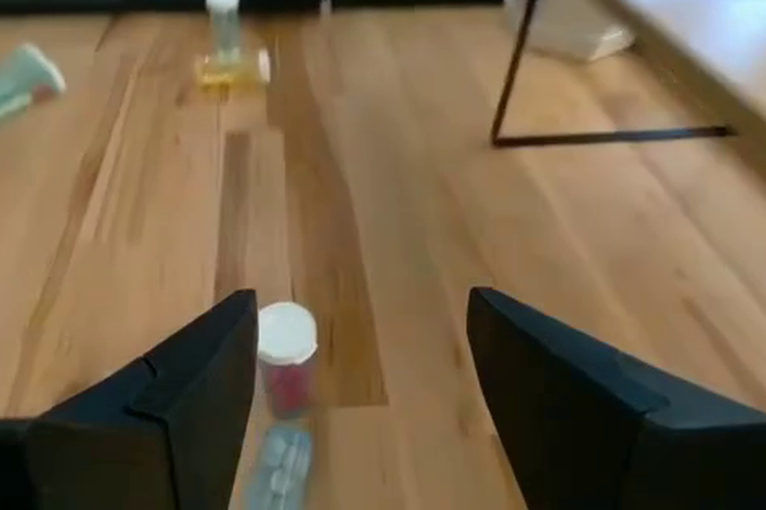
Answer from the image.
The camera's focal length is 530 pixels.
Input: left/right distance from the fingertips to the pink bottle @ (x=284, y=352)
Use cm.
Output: Roughly 2.5 centimetres left.
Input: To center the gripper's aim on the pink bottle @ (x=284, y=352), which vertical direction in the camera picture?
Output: In the picture, down.
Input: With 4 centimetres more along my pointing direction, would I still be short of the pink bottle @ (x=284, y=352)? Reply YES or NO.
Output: YES.
